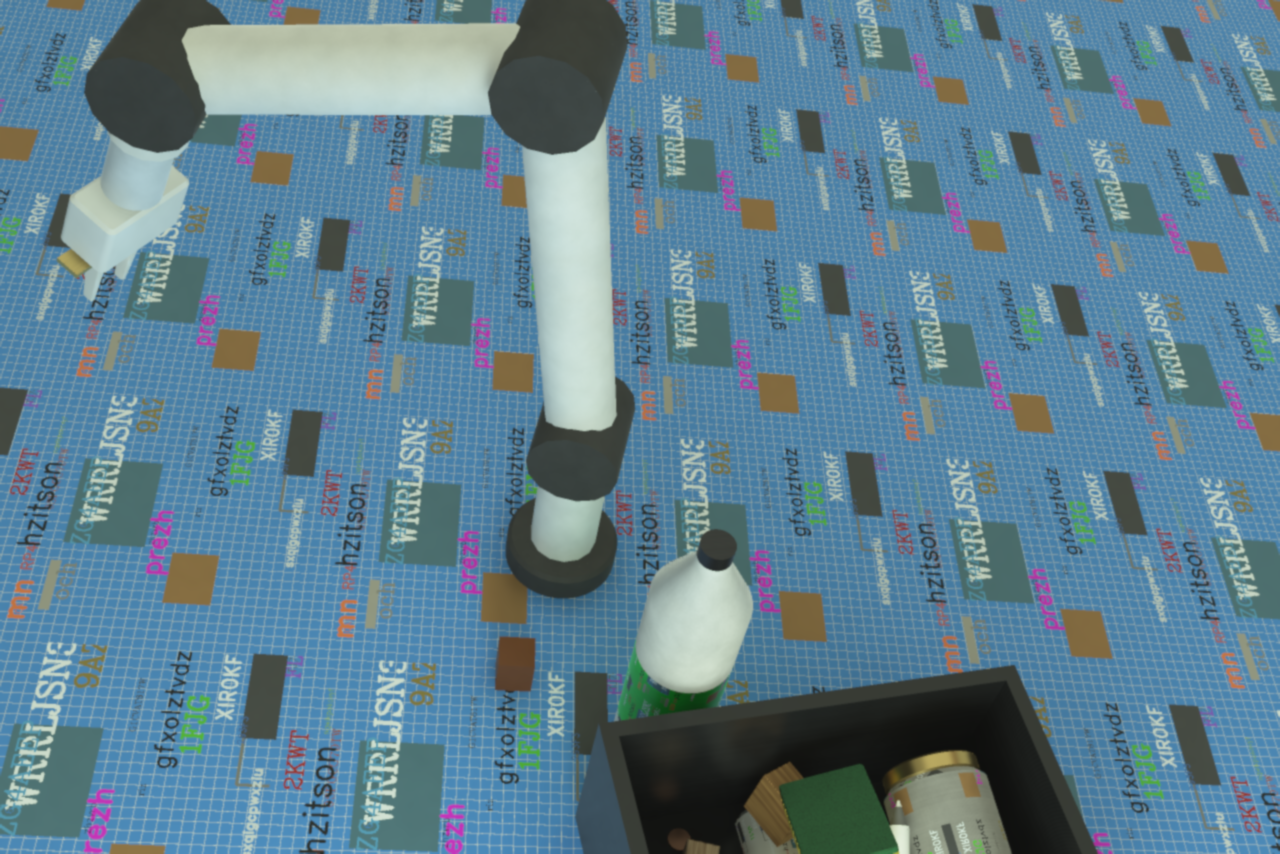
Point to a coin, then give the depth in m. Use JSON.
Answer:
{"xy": [678, 839], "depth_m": 1.384}

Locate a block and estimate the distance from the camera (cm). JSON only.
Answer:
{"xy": [515, 664], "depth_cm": 142.9}

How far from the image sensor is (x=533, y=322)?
1779 mm

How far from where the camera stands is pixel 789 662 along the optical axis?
5.017 feet

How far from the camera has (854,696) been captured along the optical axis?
1.314 metres

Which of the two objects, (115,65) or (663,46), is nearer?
(115,65)

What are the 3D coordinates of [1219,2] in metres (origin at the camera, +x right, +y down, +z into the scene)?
(0.927, -0.679, 2.457)

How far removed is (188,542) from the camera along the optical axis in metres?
1.516

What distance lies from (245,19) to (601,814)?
1.272 metres

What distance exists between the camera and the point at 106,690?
1.401 metres

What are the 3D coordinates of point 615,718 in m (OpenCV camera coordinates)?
(-0.023, 0.272, 1.433)

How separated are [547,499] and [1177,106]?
4.251ft

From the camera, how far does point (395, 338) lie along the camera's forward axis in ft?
5.680

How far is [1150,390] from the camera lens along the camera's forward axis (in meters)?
1.857

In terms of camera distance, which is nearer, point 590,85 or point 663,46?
point 590,85

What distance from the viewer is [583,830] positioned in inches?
53.46

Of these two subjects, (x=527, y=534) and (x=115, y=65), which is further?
(x=527, y=534)

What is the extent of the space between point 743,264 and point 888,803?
2.611ft

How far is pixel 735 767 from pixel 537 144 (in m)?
0.579
